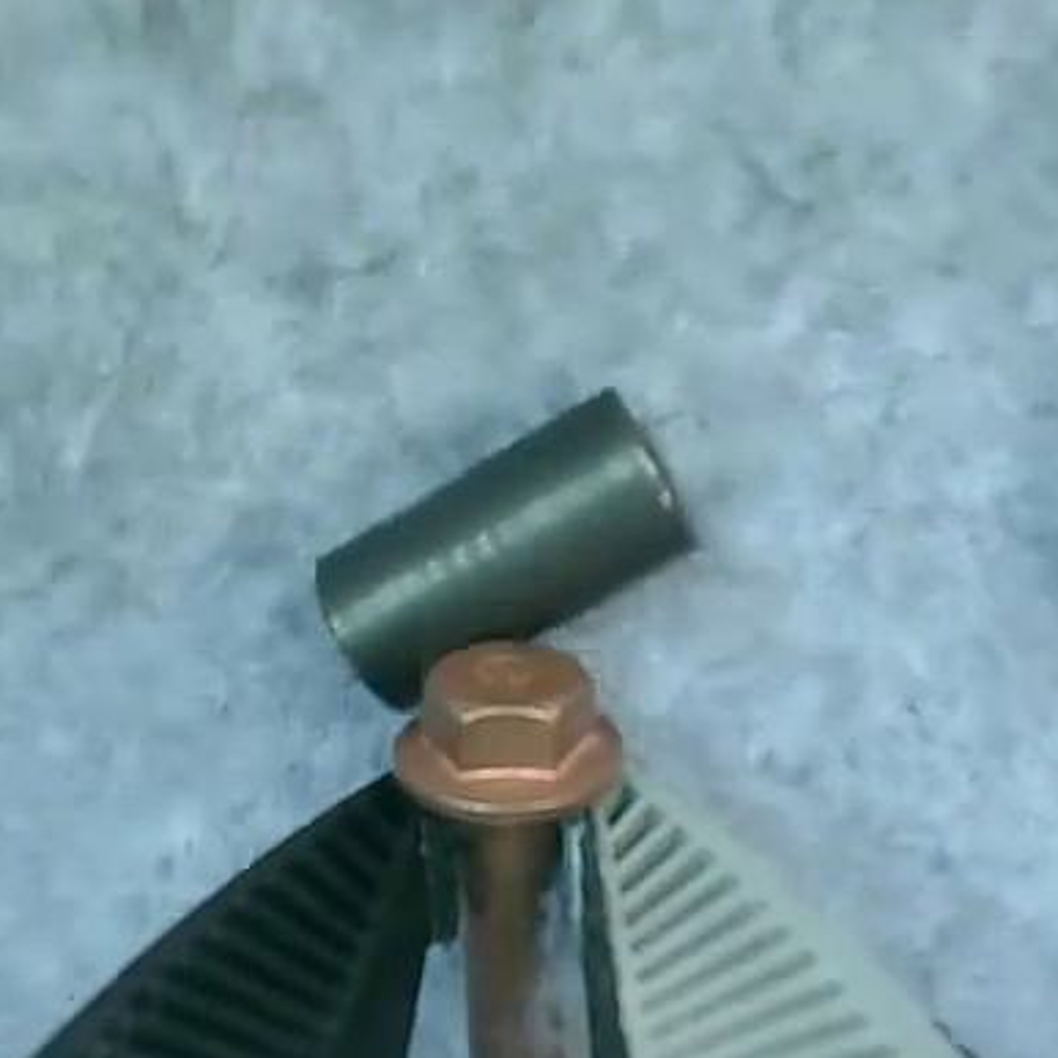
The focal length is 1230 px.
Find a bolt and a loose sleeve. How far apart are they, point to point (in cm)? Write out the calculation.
Bolt: at (508, 977), depth ≈ 11.9 cm
Loose sleeve: at (500, 549), depth ≈ 11.6 cm
Difference across the image ≈ 4.1 cm
Depth difference = 11.9 - 11.6 = 0.3 cm
Total distance = √(difference across the image² + depth difference²) = √(4.1² + 0.3²) = 4.1 cm
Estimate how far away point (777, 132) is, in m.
0.120
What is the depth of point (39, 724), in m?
0.137
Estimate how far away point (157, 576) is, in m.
0.133
